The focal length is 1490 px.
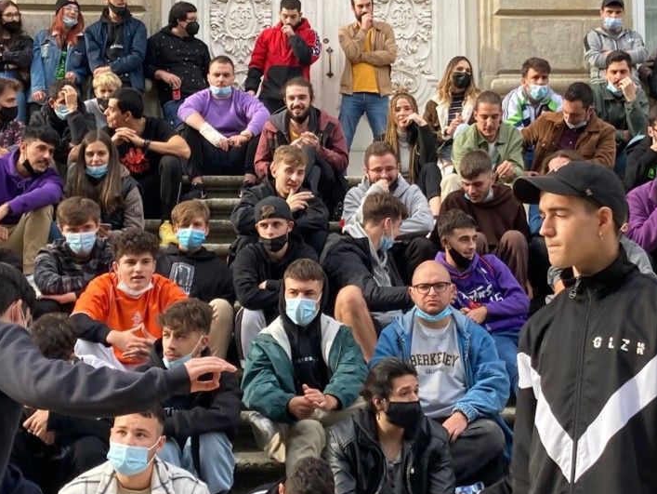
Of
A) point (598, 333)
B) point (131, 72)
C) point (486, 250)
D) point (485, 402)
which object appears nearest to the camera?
point (598, 333)

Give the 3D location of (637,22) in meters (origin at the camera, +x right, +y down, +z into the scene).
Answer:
(2.91, -2.11, 13.93)

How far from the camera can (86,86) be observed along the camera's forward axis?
12.6 meters

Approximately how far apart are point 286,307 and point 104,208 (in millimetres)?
2426

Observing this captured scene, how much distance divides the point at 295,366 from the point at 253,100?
422cm

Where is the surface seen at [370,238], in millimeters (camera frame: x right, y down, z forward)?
(271, -54, 9655)

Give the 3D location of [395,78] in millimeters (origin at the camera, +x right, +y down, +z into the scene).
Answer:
(620, -1560, 13765)

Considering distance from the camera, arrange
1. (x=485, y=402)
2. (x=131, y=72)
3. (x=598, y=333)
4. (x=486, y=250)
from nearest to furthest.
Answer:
(x=598, y=333) → (x=485, y=402) → (x=486, y=250) → (x=131, y=72)

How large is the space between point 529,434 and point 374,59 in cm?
883

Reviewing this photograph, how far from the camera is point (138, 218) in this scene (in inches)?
412

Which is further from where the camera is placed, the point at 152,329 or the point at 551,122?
the point at 551,122

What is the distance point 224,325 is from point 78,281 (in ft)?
3.51

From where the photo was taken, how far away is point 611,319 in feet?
14.3

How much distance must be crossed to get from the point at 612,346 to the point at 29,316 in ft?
7.33

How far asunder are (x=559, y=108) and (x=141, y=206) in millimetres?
3749

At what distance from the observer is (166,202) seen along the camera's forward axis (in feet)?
36.4

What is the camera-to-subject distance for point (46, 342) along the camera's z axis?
7.37m

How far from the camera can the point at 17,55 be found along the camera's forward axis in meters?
12.5

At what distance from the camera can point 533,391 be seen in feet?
14.9

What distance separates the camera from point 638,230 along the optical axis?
10.1 m

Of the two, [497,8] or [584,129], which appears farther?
[497,8]

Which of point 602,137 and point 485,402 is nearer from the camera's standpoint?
point 485,402

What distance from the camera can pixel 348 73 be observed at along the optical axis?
13236 mm
